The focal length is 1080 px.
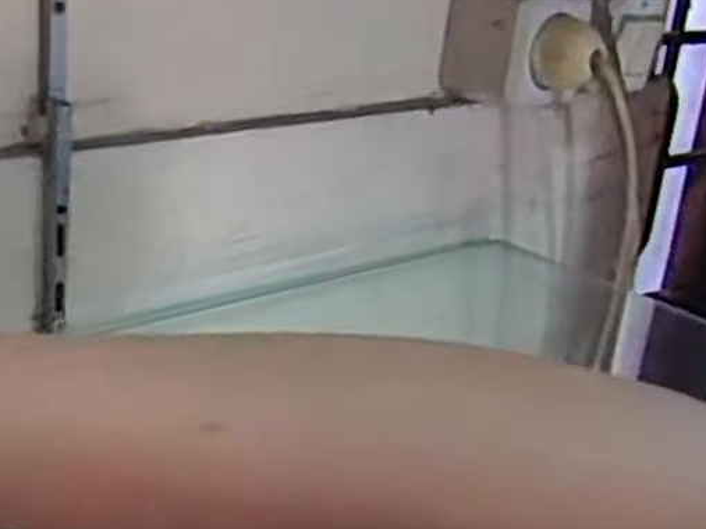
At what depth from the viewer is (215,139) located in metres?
0.480

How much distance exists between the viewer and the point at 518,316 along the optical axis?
68.6cm

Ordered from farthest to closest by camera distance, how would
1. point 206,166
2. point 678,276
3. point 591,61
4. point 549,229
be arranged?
1. point 678,276
2. point 549,229
3. point 591,61
4. point 206,166

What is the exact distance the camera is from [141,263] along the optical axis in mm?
461

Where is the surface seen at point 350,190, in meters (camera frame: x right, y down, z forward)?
(-0.002, -0.037, 0.540)

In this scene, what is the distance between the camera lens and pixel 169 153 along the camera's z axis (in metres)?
0.467

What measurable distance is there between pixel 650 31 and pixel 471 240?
15.3 cm

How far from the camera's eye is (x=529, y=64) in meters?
0.553

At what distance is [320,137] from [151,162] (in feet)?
0.294

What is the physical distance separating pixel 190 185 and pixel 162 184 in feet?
0.045

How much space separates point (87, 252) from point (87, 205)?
0.066ft

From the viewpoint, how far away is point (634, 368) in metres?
1.026

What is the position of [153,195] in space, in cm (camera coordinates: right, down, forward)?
(-8.6, -3.0, 46.1)

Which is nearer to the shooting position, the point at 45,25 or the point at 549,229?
the point at 45,25

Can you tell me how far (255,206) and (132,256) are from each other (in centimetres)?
6.5

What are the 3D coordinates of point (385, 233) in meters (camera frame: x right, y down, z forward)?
(0.016, -0.016, 0.568)

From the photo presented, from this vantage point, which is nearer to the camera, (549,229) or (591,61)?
(591,61)

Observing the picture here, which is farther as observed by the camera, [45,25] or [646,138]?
[646,138]

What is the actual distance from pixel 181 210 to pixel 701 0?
582 millimetres

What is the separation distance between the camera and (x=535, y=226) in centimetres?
66.7

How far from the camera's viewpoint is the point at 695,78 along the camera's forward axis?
3.123ft

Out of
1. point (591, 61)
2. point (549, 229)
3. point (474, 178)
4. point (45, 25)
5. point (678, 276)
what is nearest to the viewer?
point (45, 25)

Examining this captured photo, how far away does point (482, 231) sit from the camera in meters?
0.630
